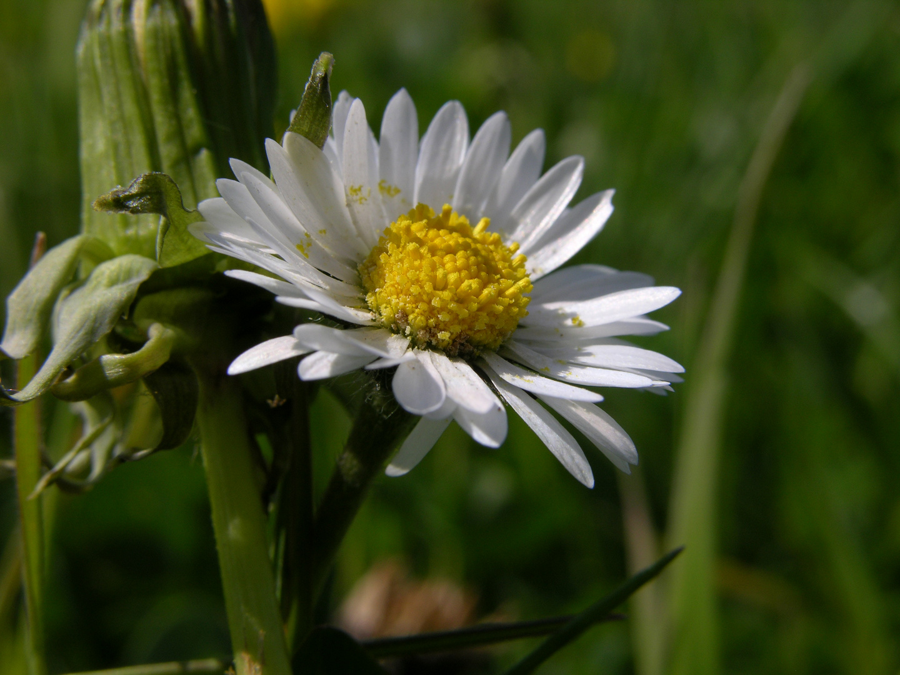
The distance from the camera to the daisy flower is 0.055 m.
The distance from the camera to the dark grass blade at (x=465, y=637) is 0.051 m.
The distance from the camera to the flower disc floret is 0.055 m.
The distance from the camera to the white petal at (x=589, y=331) is 0.056 m.
The distance from the camera to the thin plant stalk at (x=355, y=479) is 0.050 m.
